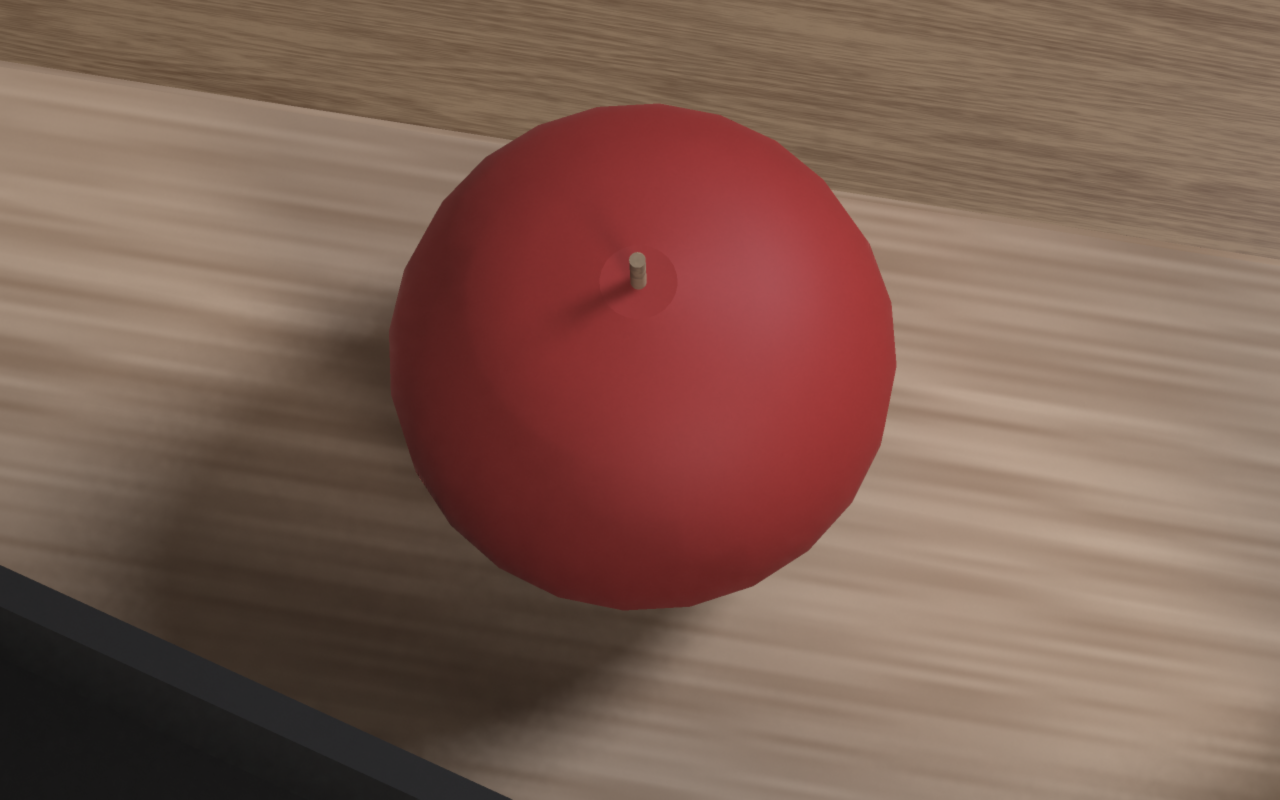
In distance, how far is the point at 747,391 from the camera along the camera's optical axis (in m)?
0.472

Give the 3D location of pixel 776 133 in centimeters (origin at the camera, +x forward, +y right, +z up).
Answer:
(125.1, 5.6, 10.9)

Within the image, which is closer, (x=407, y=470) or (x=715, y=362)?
(x=715, y=362)

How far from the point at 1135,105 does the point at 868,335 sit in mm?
789

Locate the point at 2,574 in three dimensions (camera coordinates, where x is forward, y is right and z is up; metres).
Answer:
(0.463, -0.097, -0.027)

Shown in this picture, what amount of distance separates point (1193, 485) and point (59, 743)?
204 millimetres

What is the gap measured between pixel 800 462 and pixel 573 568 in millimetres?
40

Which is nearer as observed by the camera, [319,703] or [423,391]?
[423,391]

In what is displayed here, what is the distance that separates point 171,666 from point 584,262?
0.089m

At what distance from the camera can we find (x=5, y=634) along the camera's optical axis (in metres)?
0.495

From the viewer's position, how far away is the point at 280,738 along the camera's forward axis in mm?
459

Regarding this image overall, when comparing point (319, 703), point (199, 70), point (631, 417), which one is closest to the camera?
point (631, 417)

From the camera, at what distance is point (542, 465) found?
475 millimetres

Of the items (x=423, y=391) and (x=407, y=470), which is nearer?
(x=423, y=391)

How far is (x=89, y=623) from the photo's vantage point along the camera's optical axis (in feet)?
1.512

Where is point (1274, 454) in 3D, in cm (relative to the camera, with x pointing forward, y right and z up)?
(54.3, 11.3, -1.0)

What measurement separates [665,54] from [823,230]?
0.784 m

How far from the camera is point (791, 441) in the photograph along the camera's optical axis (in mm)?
478

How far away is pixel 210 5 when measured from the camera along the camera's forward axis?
50.07 inches

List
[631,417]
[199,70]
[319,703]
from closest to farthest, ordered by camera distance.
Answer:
[631,417] → [319,703] → [199,70]

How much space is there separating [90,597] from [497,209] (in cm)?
11.3

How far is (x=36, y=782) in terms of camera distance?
0.527 meters

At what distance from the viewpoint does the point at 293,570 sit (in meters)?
0.540
